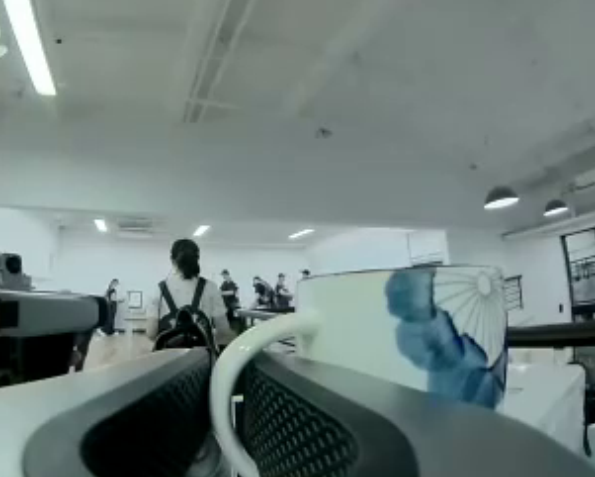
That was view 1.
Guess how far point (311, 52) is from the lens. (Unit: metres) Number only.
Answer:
2.84
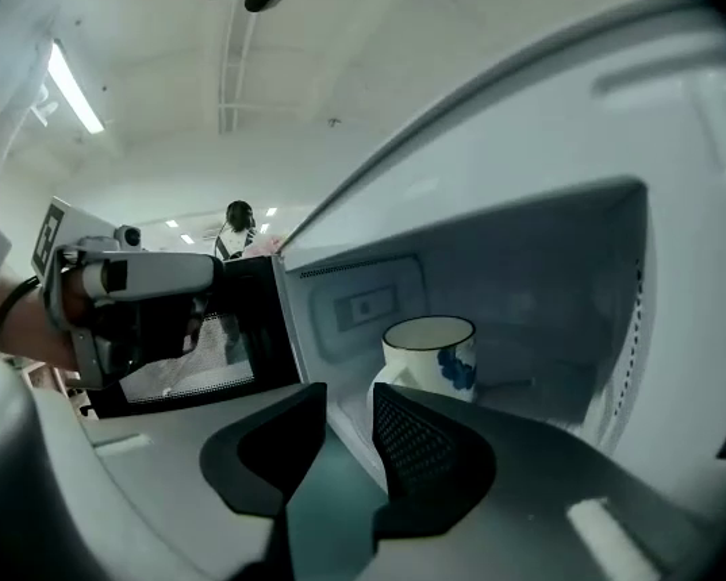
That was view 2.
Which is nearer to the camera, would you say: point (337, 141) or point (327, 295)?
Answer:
point (327, 295)
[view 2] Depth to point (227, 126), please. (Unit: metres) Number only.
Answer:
2.15
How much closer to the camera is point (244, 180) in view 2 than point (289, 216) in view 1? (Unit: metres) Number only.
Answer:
1.48
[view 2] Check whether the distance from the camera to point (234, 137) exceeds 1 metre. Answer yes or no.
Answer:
yes
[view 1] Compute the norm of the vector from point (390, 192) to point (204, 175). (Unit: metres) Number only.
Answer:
2.98
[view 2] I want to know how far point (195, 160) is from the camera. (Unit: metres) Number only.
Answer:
2.13
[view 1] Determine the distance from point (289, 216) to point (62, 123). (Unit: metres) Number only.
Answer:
3.20
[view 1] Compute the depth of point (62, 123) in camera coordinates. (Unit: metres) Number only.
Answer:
2.73
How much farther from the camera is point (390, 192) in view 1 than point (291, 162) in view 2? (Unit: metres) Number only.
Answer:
1.99
